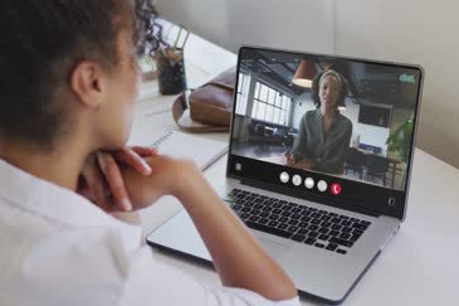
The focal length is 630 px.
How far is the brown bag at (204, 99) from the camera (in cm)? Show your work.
Edge pixels: (226, 69), (226, 132)
Physical span ≈ 13.9 cm
Span in pixels = 132 − 69 = 63 px
Distance from the camera = focal length × physical span / span in pixels = 630 × 13.9 / 63 = 139.0 cm
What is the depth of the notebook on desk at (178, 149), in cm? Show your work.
Edge pixels: (140, 145), (215, 162)
Physical span ≈ 15.9 cm
Span in pixels = √((215 − 140)² + (162 − 145)²) = 77 px
Distance from the camera = focal length × physical span / span in pixels = 630 × 15.9 / 77 = 130.1 cm
